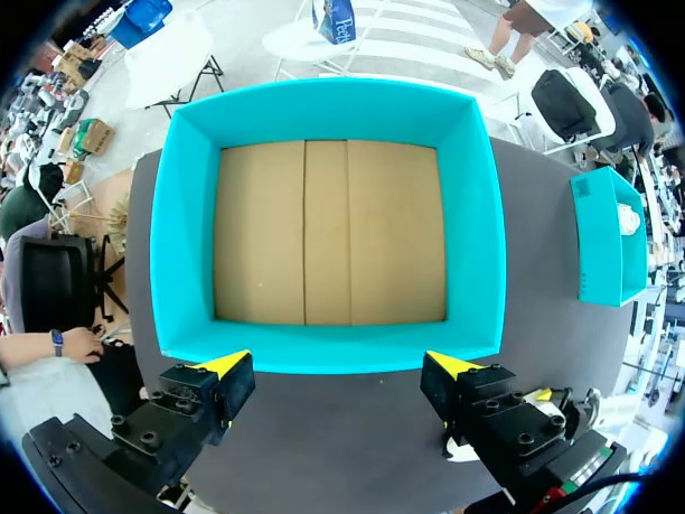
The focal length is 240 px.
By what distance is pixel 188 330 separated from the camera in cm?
24.7

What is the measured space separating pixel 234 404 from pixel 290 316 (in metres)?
0.253

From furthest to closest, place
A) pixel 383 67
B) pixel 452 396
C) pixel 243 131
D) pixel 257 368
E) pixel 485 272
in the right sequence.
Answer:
pixel 383 67, pixel 243 131, pixel 485 272, pixel 257 368, pixel 452 396

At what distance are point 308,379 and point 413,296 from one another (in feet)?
0.676

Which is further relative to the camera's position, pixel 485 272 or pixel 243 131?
pixel 243 131

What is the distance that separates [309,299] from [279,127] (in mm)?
251

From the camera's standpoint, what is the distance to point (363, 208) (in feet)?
1.102

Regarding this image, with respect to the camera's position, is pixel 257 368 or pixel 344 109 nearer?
pixel 257 368

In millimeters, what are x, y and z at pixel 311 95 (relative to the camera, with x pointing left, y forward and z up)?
(35, 225, 186)

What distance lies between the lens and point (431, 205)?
0.340m

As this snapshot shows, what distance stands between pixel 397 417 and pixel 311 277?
284 mm

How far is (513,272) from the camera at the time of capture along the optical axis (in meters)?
0.345

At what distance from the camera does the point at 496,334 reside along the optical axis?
0.659ft

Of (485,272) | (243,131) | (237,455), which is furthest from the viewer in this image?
(237,455)

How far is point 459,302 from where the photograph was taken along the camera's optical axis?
11.63 inches

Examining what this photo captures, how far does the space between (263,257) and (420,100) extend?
0.974 ft

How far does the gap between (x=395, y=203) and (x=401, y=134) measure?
4.22 inches

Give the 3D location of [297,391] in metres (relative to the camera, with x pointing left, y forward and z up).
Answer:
(0.072, 0.330, -0.214)

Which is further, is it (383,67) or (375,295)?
(383,67)

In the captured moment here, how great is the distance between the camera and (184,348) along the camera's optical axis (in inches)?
8.05

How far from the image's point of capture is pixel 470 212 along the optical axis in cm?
26.0

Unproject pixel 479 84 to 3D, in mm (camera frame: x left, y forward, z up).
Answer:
(-1008, 1173, 1281)

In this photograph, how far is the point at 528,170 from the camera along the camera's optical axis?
0.353 metres
